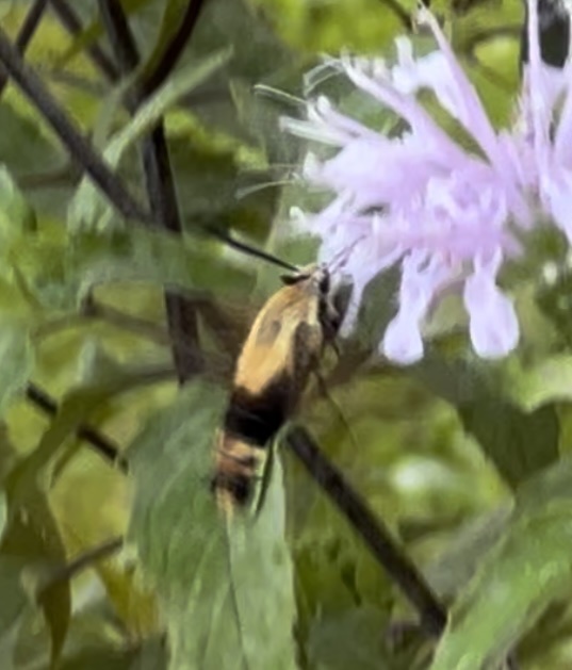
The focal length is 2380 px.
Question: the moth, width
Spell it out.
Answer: One centimetre

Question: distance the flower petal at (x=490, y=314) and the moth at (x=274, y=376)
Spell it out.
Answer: Three centimetres

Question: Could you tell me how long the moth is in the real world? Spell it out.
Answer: Three centimetres

